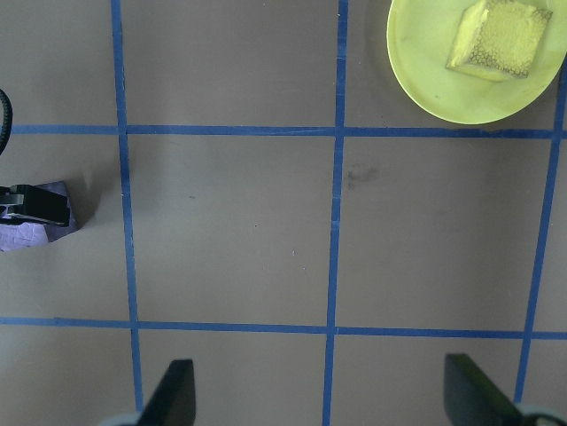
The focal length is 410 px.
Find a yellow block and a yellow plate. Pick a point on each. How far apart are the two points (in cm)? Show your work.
Yellow block: at (497, 40), depth ≈ 37.2 cm
Yellow plate: at (424, 62), depth ≈ 43.6 cm
Offset in the image plane ≈ 4.5 cm
Depth offset = 43.6 - 37.2 = 6.4 cm
Straight-line distance = sqrt(offset in the image plane^2 + depth offset^2) = sqrt(4.5^2 + 6.4^2) = 7.8 cm
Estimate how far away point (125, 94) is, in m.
0.457
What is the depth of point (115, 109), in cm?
46.0
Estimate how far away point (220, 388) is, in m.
0.530
